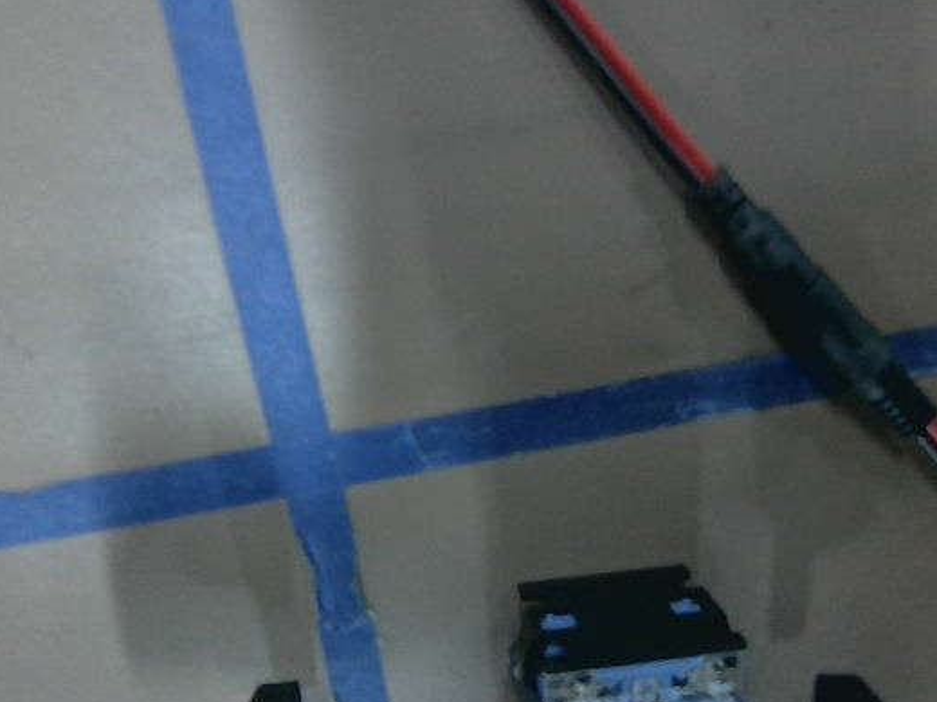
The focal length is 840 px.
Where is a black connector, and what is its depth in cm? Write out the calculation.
Pixel: (831, 341)
Endpoints: (776, 337), (836, 286)
Size in pixels = √((836 − 776)² + (337 − 286)²) = 79 px
True size ≈ 1.3 cm
Depth = focal length × true size ÷ size in pixels = 840 × 1.3 ÷ 79 = 13.8 cm
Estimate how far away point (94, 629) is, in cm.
14.6
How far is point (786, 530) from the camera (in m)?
0.158
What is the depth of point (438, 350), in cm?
14.0
